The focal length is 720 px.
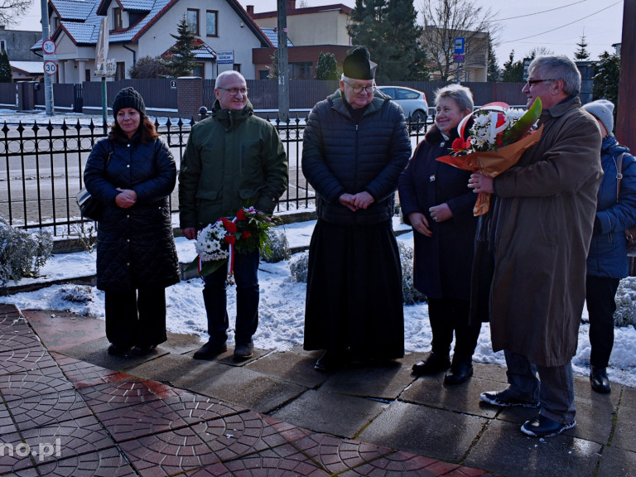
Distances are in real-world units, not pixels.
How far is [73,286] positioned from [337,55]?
4286 centimetres

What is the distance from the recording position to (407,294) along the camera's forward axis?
580cm

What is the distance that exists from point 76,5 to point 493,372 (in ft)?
170

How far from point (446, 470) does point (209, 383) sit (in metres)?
1.59

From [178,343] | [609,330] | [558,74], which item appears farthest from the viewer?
[178,343]

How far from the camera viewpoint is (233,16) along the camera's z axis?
4585 cm

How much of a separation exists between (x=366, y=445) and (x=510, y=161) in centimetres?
153

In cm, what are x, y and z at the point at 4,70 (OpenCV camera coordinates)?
(-2066, -1105, 4732)

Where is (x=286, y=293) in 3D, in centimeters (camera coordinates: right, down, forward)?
(-26, 47, 609)

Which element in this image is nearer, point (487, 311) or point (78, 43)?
point (487, 311)

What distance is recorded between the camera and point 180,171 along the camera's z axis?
478 centimetres

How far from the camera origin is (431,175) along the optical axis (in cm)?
422

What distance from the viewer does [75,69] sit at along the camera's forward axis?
157 feet

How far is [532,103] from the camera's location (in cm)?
350

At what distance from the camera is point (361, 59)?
14.0 ft

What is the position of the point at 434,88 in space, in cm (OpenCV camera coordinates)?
(674, -872, 4188)

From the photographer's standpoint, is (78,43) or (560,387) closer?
(560,387)

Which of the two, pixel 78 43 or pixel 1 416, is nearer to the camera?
pixel 1 416

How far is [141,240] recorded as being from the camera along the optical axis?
15.4 ft

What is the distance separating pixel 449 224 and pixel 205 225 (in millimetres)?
1574

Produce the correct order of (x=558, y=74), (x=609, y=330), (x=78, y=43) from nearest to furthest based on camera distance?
(x=558, y=74) → (x=609, y=330) → (x=78, y=43)

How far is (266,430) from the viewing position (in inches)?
143

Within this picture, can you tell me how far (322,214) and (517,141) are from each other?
1.43 metres
